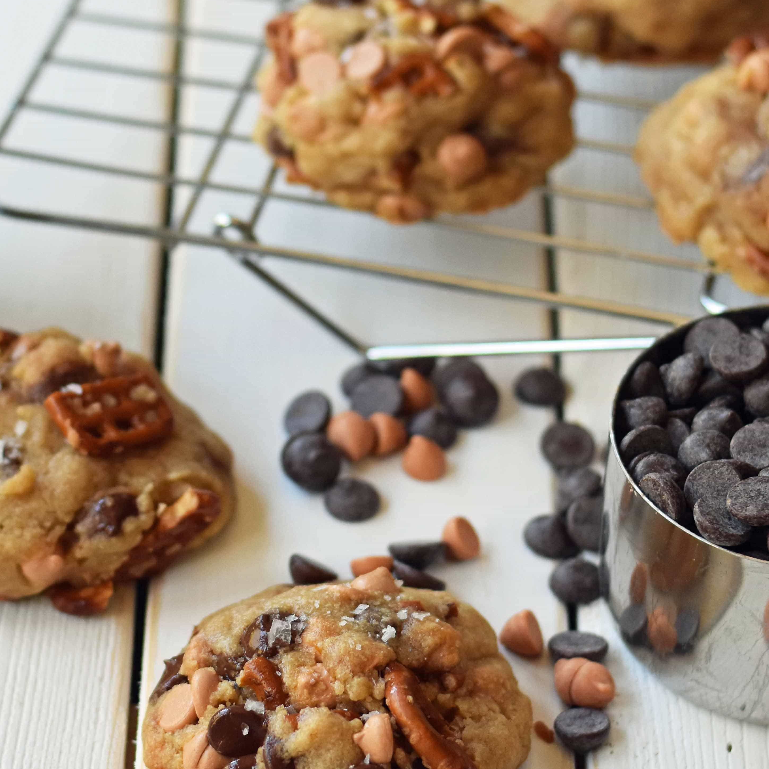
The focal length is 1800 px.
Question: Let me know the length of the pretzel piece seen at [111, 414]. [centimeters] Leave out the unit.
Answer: 2.3

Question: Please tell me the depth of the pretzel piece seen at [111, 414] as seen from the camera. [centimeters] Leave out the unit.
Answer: 34.6

